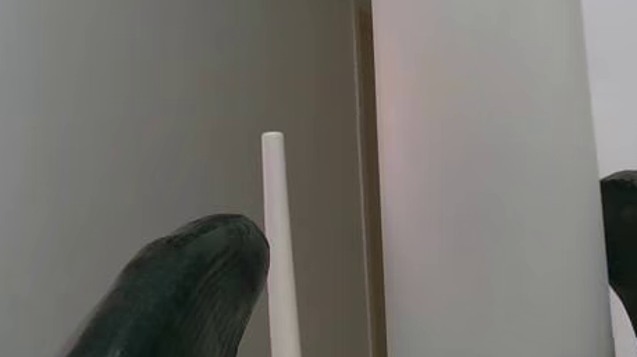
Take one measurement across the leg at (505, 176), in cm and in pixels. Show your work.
Actual size ≈ 3.4 cm
Endpoints: (382, 182), (597, 172)
Size in the image = √((597 - 382)² + (182 - 172)²) = 215 px
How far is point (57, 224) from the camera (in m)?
0.793
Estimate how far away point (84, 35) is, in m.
0.825
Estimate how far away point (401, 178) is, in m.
0.086
